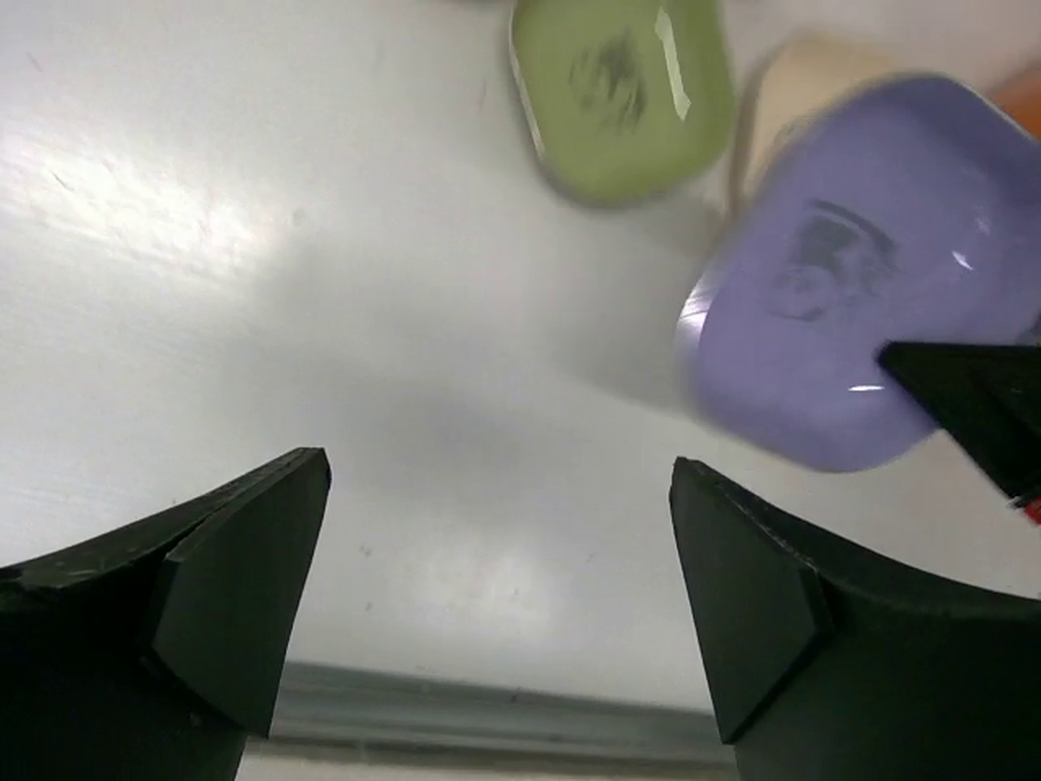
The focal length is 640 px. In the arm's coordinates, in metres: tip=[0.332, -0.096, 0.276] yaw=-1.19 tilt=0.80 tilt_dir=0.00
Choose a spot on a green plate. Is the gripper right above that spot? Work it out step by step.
Green plate: pixel (627, 90)
Going straight down, the gripper lands at: (359, 358)
Gap right in the image ≈ 0.176 m
Gap up in the image ≈ 0.175 m
Image right, in the arm's axes = (cos(yaw), sin(yaw)) = (cos(-1.19), sin(-1.19)) = (0.372, -0.928)
Image up, in the arm's axes = (-sin(yaw), cos(yaw)) = (0.928, 0.372)
Move = gap right × image right + gap up × image up = 0.176 × (0.372, -0.928) + 0.175 × (0.928, 0.372) = (0.228, -0.098) m
Goal = tip + move = (0.332, -0.096) + (0.228, -0.098) = (0.560, -0.194) m
Length of the move = √(0.228² + (-0.098)²) = 0.248 m
Lined up (within 0.02 m)? 0.248 ≥ 0.02, so no
